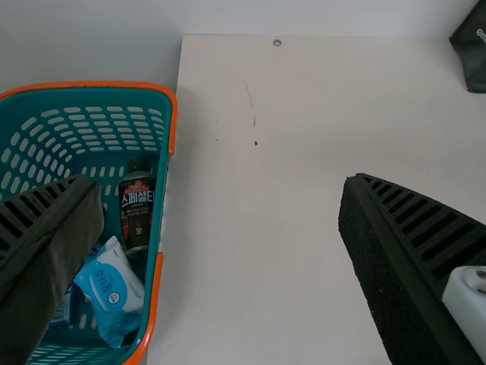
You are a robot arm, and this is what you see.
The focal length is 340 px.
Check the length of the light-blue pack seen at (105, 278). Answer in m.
0.122 meters
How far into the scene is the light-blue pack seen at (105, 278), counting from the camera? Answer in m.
0.483 meters
